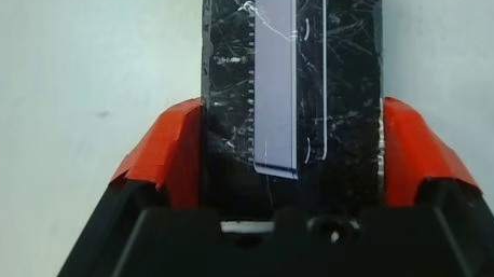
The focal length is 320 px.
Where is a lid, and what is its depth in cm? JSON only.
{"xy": [288, 27], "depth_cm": 10.7}
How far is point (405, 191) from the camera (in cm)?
9.2
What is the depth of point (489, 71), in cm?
13.2
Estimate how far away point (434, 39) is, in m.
0.136
